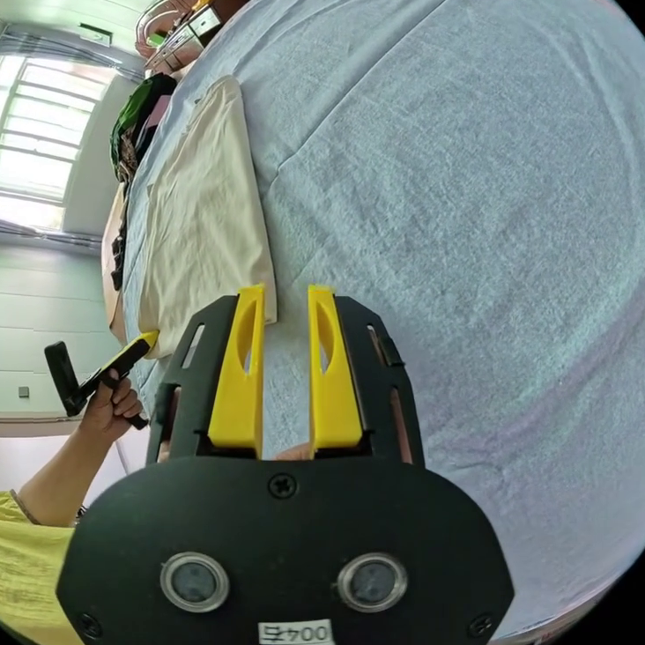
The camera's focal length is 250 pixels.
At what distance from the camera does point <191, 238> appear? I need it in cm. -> 26.8 centimeters
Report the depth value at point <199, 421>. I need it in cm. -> 6.1 centimeters
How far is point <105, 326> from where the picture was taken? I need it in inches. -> 77.2 inches
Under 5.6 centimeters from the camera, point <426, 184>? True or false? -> False
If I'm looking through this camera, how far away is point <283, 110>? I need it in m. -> 0.201 meters
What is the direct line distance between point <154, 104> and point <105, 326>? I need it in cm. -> 224.2 centimeters
